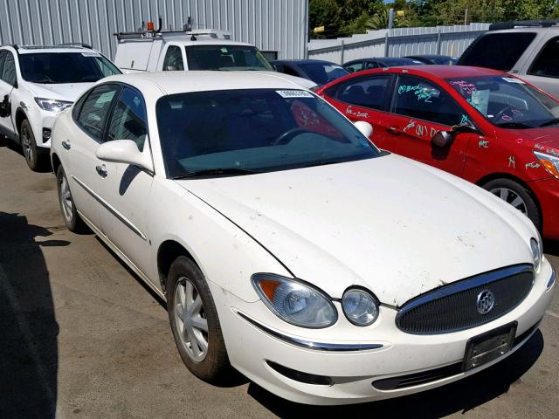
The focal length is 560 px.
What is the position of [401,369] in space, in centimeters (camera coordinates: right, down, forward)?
(51, 67, 231)

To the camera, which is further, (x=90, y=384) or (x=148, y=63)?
(x=148, y=63)

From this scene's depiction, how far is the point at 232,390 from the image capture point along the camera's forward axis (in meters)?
2.93

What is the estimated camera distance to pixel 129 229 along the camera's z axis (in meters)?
3.54

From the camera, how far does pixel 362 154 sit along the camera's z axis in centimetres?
377

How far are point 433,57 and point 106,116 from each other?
14117 mm

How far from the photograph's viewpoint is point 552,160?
450cm

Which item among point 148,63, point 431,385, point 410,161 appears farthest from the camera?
point 148,63

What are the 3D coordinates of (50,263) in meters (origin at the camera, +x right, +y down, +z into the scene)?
(-1.89, 0.44, 4.58)

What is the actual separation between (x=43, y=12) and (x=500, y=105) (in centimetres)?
1326

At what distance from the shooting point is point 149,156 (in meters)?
3.28

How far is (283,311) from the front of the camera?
2330 millimetres

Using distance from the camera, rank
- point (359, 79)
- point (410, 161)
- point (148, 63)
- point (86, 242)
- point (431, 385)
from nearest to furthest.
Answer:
point (431, 385), point (410, 161), point (86, 242), point (359, 79), point (148, 63)

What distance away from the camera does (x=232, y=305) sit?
2.49 m

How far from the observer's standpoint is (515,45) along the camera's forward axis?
7.20m

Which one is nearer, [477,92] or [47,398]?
[47,398]

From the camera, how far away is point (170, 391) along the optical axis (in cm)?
292

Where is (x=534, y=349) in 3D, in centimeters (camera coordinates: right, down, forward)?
(152, 84, 332)

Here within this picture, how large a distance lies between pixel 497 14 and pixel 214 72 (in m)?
36.5

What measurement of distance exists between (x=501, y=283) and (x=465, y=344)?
38 cm

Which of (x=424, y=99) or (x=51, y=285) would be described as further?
(x=424, y=99)

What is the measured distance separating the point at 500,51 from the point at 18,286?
21.0ft

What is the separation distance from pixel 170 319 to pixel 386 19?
4209cm
